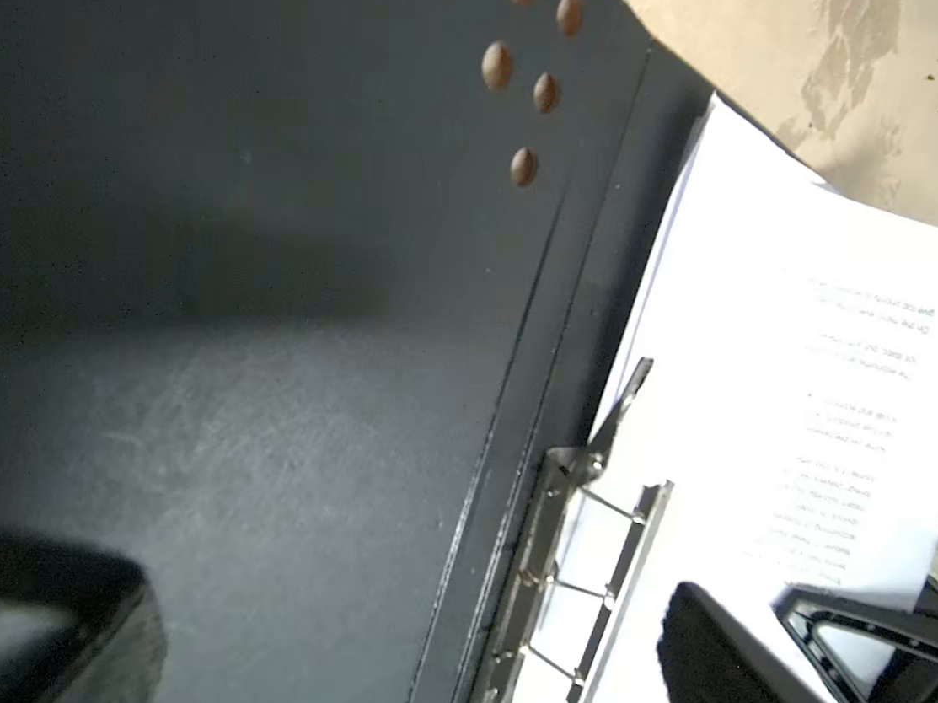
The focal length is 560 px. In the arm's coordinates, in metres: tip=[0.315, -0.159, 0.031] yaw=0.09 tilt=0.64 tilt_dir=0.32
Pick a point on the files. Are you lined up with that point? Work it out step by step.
Files: pixel (816, 364)
Spot straight below the gripper: (342, 534)
Gap right in the picture: about 0.197 m
Gap up in the picture: about -0.015 m, after correcting for the viewing angle (in raw pixels, the point is above the landing spot)
Picture right, in the arm's axes = (cos(yaw), sin(yaw)) = (cos(0.09), sin(0.09)) = (0.996, 0.090)
Picture up, in the arm's axes = (-sin(yaw), cos(yaw)) = (-0.090, 0.996)
Move = gap right * picture right + gap up * picture up = 0.197 * (0.996, 0.090) + (-0.015) * (-0.090, 0.996) = (0.198, 0.003) m
Goal = tip + move = (0.315, -0.159) + (0.198, 0.003) = (0.513, -0.156) m
Distance to move = sqrt(0.198^2 + 0.003^2) = 0.198 m
Lined up (within 0.02 m)? 0.198 >= 0.02, so no
